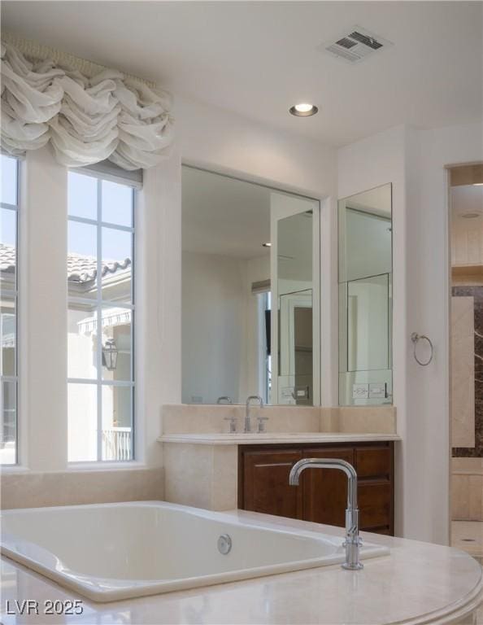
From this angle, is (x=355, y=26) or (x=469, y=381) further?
(x=469, y=381)

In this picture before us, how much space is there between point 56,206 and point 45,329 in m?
0.56

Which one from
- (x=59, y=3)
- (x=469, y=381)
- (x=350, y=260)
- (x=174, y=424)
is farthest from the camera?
(x=469, y=381)

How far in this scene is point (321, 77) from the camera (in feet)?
12.0

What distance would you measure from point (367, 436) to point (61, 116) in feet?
7.19

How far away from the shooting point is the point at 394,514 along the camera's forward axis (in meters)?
4.05

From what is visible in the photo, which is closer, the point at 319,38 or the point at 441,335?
the point at 319,38

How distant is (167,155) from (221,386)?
48.9 inches

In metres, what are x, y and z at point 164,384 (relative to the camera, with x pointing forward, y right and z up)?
(3.70, -0.38, -0.35)

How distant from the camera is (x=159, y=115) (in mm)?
3592

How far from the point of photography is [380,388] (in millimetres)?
4242

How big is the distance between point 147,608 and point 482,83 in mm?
3029

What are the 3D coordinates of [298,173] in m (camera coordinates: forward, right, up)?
(4.41, 0.33, 0.82)

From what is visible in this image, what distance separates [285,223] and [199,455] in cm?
165

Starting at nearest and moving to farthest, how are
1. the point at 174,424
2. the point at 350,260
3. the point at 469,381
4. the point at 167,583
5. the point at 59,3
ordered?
1. the point at 167,583
2. the point at 59,3
3. the point at 174,424
4. the point at 350,260
5. the point at 469,381

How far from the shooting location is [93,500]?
11.1 feet

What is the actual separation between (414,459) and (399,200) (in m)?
1.44

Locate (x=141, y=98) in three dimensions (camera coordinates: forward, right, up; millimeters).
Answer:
(3586, -476, 1024)

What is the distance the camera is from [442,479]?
13.5ft

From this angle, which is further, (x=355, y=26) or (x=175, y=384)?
(x=175, y=384)

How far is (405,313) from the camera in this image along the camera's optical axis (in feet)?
13.6

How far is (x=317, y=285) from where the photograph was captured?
4.57m

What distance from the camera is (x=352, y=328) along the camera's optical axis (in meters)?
4.46
